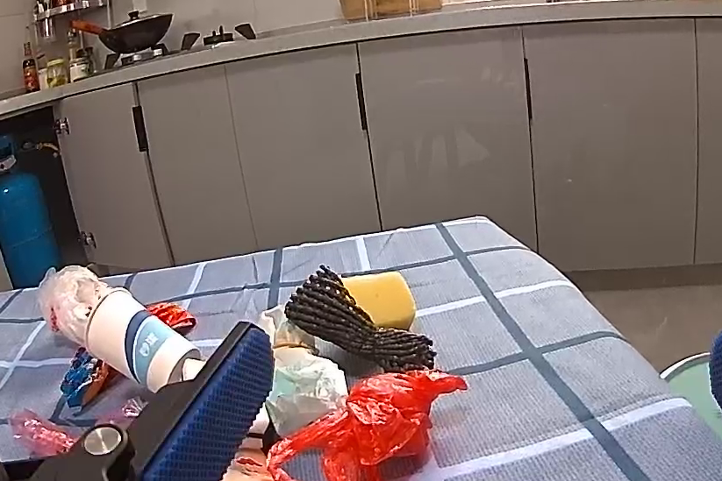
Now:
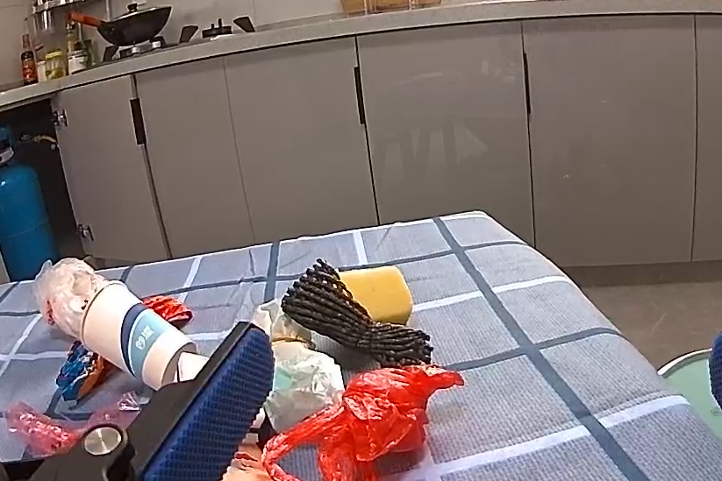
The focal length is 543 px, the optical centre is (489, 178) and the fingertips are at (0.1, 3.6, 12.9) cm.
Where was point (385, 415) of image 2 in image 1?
[389, 420]
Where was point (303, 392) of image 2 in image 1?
[307, 398]
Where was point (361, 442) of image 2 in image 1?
[364, 447]
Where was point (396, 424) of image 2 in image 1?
[400, 428]
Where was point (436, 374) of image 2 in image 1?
[439, 379]
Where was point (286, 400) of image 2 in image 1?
[290, 406]
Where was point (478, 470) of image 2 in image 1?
[482, 473]
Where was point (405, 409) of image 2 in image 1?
[409, 414]
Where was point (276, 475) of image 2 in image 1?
[281, 480]
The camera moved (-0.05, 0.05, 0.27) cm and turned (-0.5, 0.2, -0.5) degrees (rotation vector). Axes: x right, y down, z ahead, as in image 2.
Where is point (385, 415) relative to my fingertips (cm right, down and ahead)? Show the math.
Same point in image 1: (389, 420)
Lens distortion: too large to triangulate
Estimated depth ≈ 28.6 cm
Right of the camera ≈ -5.9 cm
Down from the camera ≈ 13.6 cm
Offset = (right, down, depth) − fingertips = (-5.9, 13.6, 28.6) − (0.1, 3.6, 12.9) = (-6.0, 10.0, 15.7) cm
Between the fingers? no
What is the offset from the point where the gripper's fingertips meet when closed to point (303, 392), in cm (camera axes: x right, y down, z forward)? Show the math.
Same point in image 1: (307, 398)
Lens distortion: too large to triangulate
Estimated depth ≈ 30.9 cm
Right of the camera ≈ -11.7 cm
Down from the camera ≈ 13.6 cm
Offset = (right, down, depth) − fingertips = (-11.7, 13.6, 30.9) − (0.1, 3.6, 12.9) = (-11.8, 10.0, 18.0) cm
Between the fingers? no
